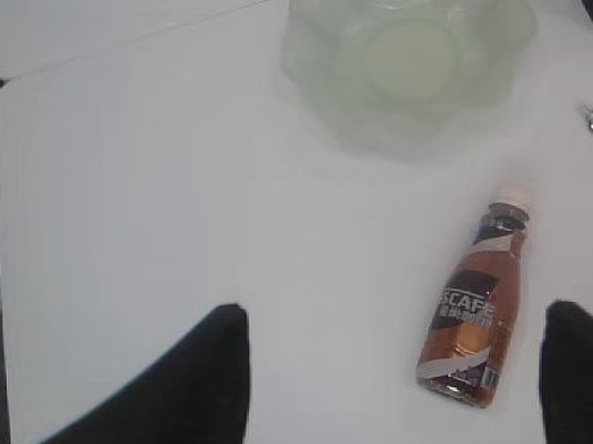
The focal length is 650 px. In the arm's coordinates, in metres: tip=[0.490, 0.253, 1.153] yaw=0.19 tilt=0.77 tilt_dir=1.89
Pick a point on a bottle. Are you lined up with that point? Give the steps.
Bottle: pixel (459, 365)
Spot straight below the gripper: (449, 426)
Error right in the image ≈ 0.009 m
Error up in the image ≈ 0.037 m
Image right, in the arm's axes = (cos(yaw), sin(yaw)) = (cos(0.19), sin(0.19)) = (0.982, 0.189)
Image up, in the arm's axes = (-sin(yaw), cos(yaw)) = (-0.189, 0.982)
Move = error right · image right + error up · image up = 0.009 · (0.982, 0.189) + 0.037 · (-0.189, 0.982) = (0.002, 0.038) m
New position = tip + move = (0.490, 0.253) + (0.002, 0.038) = (0.492, 0.291) m
Distance to move = √(0.002² + 0.038²) = 0.038 m
Lined up (within 0.02 m)? 0.038 ≥ 0.02, so no
